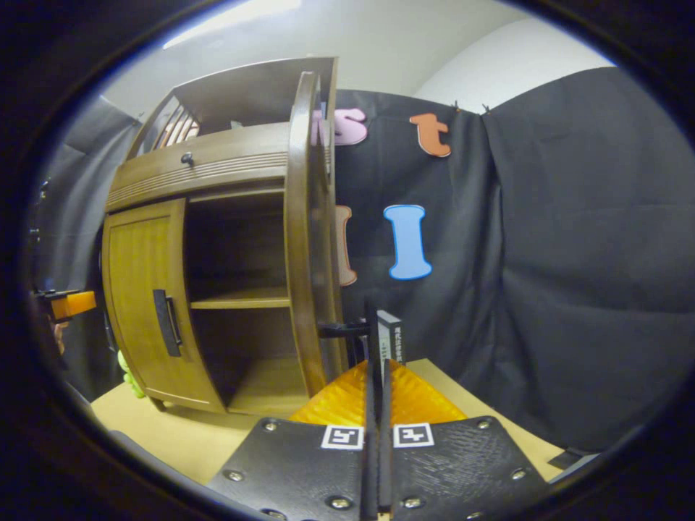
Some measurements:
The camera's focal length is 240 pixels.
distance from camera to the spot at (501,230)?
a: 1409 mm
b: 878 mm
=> b
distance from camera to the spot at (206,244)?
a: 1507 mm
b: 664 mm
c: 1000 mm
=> b
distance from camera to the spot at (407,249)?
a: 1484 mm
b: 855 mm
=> b
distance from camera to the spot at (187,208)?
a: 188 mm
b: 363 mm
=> b
